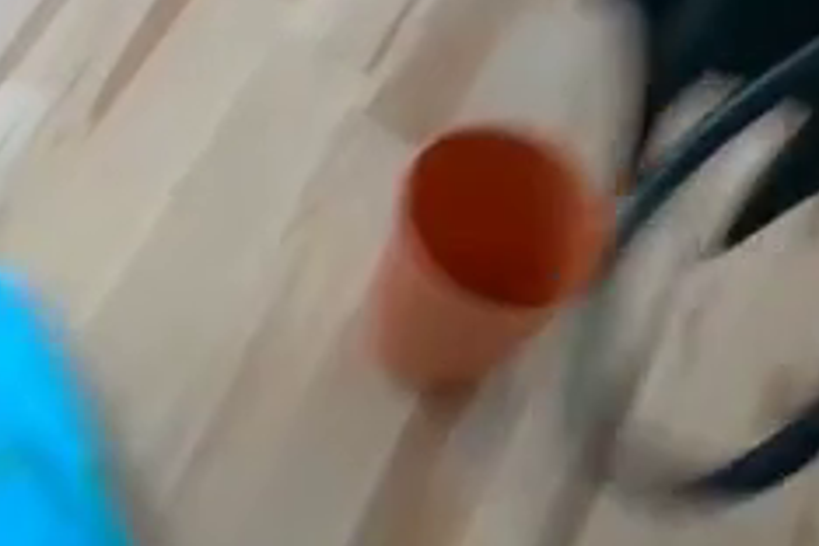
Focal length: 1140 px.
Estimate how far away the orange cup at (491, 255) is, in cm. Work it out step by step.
Actual size ≈ 10.5 cm
Edge pixels: (449, 387), (529, 137)
Size in the image = √((529 − 449)² + (387 − 137)²) = 262 px
Distance = focal length × actual size ÷ size in the image = 1140 × 10.5 ÷ 262 = 45.7 cm
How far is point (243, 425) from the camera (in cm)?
46.9
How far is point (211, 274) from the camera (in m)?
0.49
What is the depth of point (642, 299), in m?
0.54
